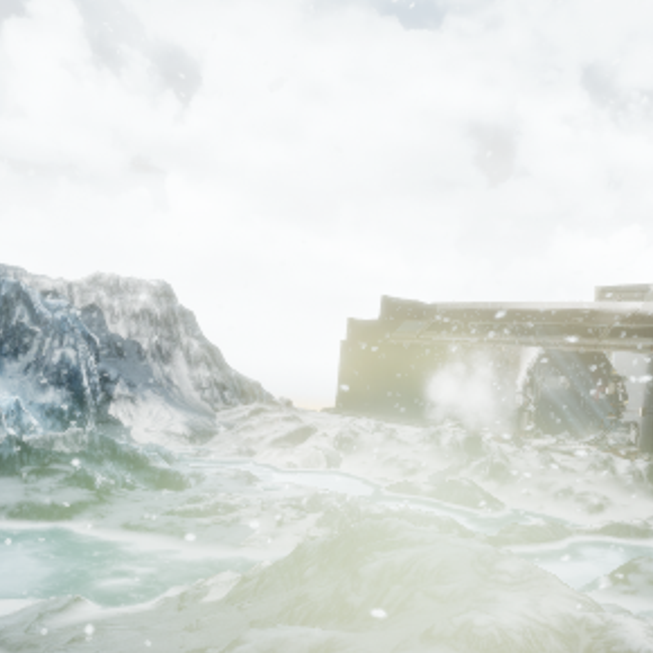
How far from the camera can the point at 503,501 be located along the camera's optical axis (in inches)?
634

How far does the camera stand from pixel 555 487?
16.1 meters

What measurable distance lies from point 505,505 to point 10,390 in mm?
14742

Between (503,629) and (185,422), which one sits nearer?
(503,629)

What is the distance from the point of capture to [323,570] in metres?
6.47

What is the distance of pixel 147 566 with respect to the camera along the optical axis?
32.1 ft

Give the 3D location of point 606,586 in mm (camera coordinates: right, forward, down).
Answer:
(4061, 9884, 3810)

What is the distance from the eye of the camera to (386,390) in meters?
26.7

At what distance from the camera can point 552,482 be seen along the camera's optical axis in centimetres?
1630

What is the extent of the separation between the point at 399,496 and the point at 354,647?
471 inches

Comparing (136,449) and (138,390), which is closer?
(136,449)

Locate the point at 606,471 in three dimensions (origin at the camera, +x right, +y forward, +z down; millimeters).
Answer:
(6586, 16306, 3493)

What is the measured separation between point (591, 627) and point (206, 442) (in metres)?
19.0

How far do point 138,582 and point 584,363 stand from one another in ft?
84.7

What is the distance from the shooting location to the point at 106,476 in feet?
45.8

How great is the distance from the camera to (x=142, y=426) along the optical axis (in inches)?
898

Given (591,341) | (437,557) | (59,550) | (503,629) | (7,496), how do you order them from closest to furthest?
(503,629)
(437,557)
(59,550)
(7,496)
(591,341)

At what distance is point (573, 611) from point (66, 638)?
463cm

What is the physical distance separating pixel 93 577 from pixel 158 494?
4.66m

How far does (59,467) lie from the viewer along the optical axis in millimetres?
13570

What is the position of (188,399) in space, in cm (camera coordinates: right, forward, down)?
(-502, 2645, 286)

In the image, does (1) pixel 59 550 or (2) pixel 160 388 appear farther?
(2) pixel 160 388

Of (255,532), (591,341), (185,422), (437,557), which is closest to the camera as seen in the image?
(437,557)
